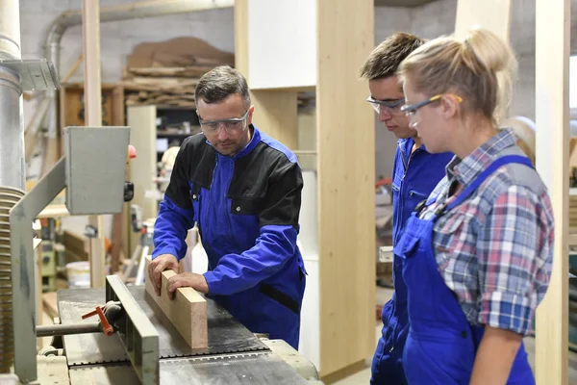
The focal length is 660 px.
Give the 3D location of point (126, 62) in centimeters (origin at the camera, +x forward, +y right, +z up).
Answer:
(679, -168, 135)

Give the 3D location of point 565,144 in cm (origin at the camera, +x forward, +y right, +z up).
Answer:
(235, 100, 17)

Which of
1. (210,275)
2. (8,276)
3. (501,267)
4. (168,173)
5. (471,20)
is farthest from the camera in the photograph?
(168,173)

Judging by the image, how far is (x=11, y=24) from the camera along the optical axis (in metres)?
2.01

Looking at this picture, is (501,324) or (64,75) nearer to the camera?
(501,324)

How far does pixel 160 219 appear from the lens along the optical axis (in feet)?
7.35

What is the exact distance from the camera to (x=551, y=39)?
237 centimetres

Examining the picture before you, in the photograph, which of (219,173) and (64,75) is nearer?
(219,173)

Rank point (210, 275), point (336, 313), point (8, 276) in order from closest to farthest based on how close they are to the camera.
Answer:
point (8, 276), point (210, 275), point (336, 313)

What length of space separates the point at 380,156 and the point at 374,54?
5.66 meters

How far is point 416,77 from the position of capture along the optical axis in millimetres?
1201

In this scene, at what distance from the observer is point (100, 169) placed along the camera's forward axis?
1.20 metres

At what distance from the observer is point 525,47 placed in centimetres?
586

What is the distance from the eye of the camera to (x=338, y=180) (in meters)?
3.64

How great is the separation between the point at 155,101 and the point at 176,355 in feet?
17.7

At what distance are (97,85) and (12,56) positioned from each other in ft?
5.29

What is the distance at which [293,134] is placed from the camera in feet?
12.6

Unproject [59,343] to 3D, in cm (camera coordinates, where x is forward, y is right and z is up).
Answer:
(212, -74, -49)

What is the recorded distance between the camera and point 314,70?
3508 millimetres

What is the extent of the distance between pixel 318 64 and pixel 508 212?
2487mm

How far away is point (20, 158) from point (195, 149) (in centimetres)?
56

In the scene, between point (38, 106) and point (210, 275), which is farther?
point (38, 106)

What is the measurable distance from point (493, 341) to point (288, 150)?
3.62 feet
